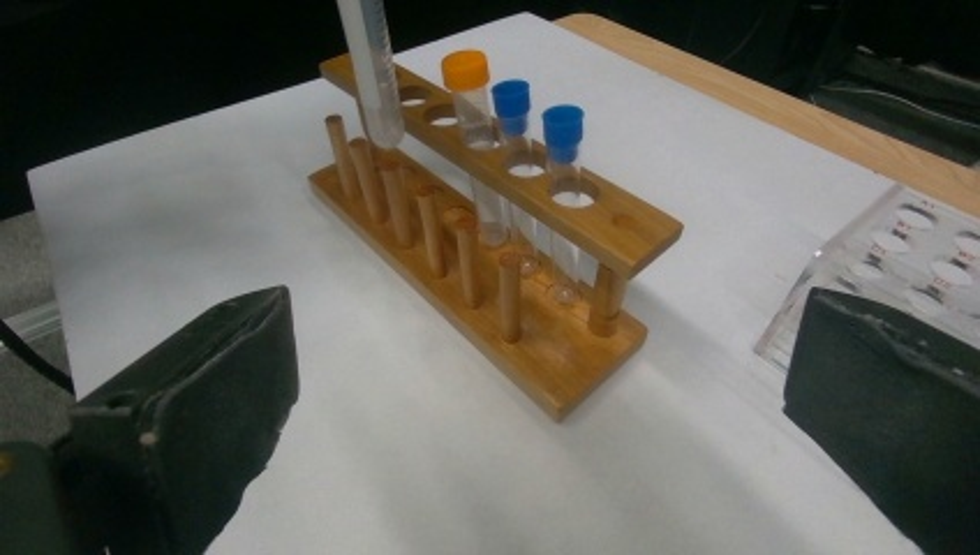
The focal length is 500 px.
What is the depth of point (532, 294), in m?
0.274
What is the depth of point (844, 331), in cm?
7.4
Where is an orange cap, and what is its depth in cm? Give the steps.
Pixel: (463, 63)
Opposite edges: (445, 73), (486, 67)
Span in the image = √((486 − 445)² + (73 − 67)²) = 41 px
Physical span ≈ 1.8 cm
Depth = focal length × physical span / span in the image = 500 × 1.8 / 41 = 22.0 cm
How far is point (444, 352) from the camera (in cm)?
26.8
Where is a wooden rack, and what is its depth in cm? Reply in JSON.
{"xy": [555, 345], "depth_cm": 25.1}
